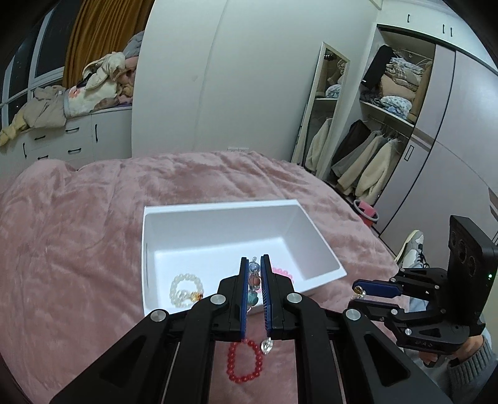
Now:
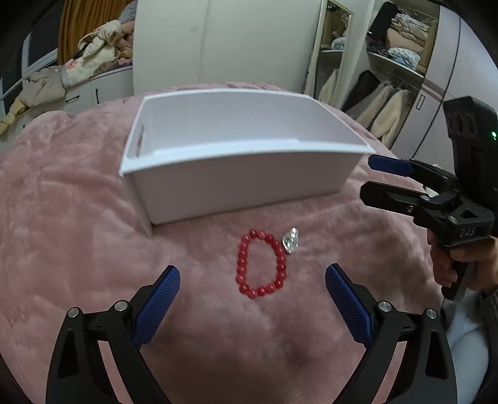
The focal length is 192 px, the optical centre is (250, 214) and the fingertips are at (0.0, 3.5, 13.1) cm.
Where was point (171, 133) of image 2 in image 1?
[171, 240]
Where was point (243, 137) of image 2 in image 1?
[234, 241]
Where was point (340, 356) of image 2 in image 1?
out of view
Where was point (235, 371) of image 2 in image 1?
out of view
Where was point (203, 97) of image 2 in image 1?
[201, 214]
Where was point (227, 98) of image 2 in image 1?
[222, 214]
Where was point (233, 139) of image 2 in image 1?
[225, 243]
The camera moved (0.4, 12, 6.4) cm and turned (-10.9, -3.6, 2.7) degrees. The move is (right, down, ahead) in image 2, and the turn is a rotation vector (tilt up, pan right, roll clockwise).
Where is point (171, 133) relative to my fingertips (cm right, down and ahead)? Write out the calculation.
Same point in image 1: (171, 240)
Lens distortion: too large to triangulate
Depth by eye ≈ 27.0 cm
Right of the camera ≈ -12.7 cm
Down from the camera ≈ -13.0 cm
Offset = (right, down, depth) - fingertips = (-12.7, -13.0, 27.0) - (0.0, 3.5, 13.1) = (-12.7, -16.5, 13.9) cm
Between the fingers? no
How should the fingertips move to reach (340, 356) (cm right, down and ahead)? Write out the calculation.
Same point in image 1: out of view, so can't triangulate
Depth by eye ≈ 13.3 cm
Right of the camera ≈ 8.8 cm
Down from the camera ≈ 13.9 cm
Offset = (right, down, depth) - fingertips = (8.8, 13.9, 13.3) - (0.0, 3.5, 13.1) = (8.8, 10.4, 0.2) cm
Between the fingers? no
